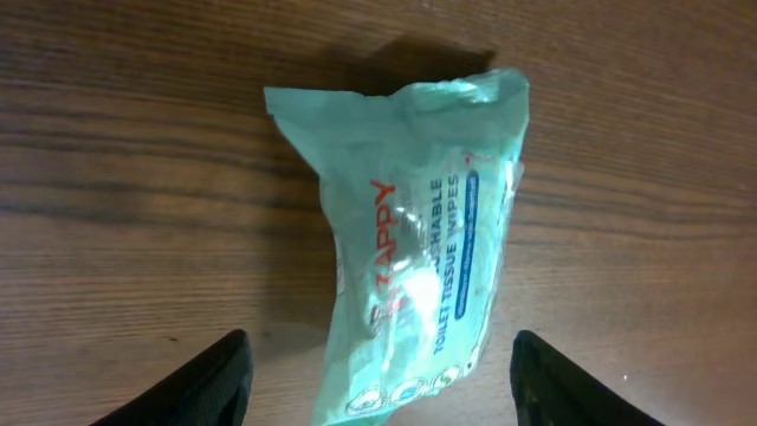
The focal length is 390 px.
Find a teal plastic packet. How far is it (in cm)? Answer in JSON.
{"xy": [411, 153], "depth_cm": 10.0}
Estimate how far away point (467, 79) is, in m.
0.115
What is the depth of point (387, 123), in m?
0.104
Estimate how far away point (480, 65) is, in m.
0.133
